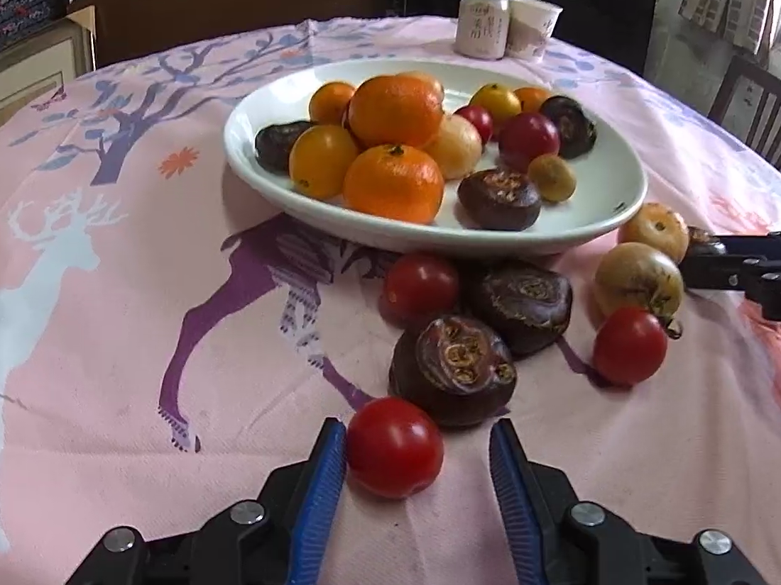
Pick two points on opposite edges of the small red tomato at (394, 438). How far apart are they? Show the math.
Actual size: about 3.1 cm
Edges: (394, 396), (394, 500)
Size in the image = 500 - 396 = 104 px
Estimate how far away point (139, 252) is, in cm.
19.1
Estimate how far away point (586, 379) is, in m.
0.17
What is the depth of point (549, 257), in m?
0.21
